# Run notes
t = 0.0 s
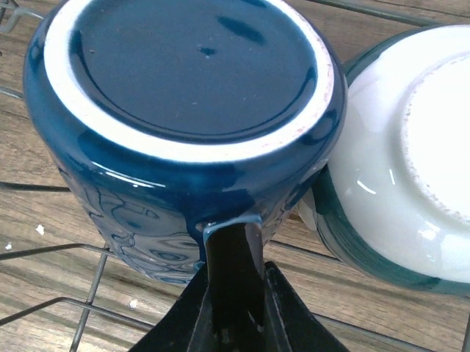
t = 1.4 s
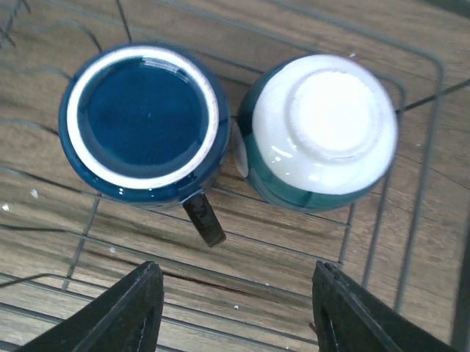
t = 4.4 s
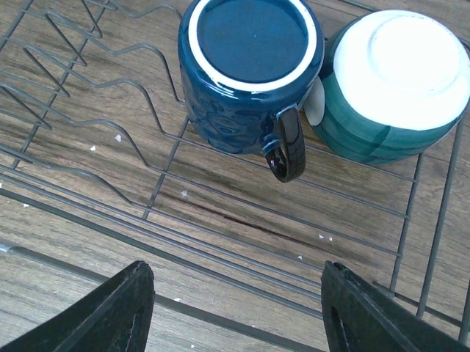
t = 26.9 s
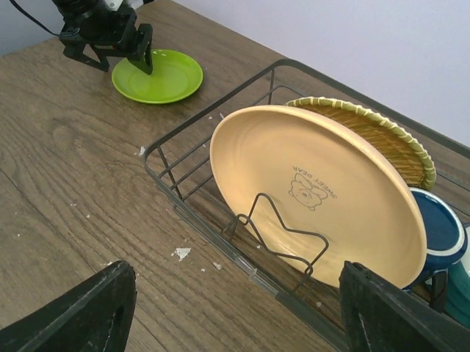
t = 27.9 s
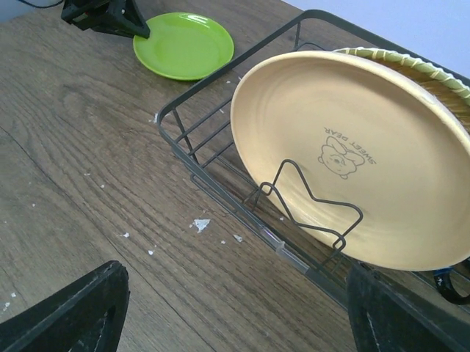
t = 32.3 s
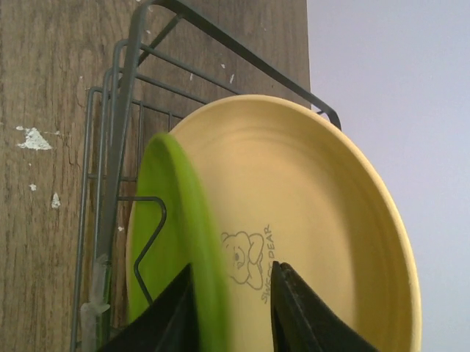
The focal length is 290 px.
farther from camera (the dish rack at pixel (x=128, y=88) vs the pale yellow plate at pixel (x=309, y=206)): The pale yellow plate.
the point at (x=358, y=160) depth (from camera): 11.7 cm.
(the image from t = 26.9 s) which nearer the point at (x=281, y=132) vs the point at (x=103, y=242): The point at (x=281, y=132).
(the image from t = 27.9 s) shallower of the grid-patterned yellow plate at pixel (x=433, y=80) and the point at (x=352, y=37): The grid-patterned yellow plate at pixel (x=433, y=80).
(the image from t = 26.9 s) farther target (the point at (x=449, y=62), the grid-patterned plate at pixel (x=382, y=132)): The point at (x=449, y=62).
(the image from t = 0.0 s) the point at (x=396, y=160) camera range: 8.9 cm.
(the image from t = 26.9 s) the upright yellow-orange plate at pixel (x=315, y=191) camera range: 25.0 cm.
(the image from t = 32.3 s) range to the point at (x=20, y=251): 17.8 cm.
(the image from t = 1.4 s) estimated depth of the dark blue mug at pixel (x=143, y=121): 13.8 cm.
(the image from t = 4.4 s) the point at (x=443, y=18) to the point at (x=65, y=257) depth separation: 6.1 cm.
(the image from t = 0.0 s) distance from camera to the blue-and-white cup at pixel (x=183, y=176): 6.0 cm.
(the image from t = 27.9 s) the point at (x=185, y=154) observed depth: 23.2 cm.
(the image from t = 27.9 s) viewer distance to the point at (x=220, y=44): 45.8 cm.
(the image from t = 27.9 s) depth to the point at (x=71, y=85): 40.6 cm.
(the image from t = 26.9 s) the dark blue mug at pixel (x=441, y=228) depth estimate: 25.5 cm.
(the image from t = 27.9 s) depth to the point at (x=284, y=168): 27.1 cm.
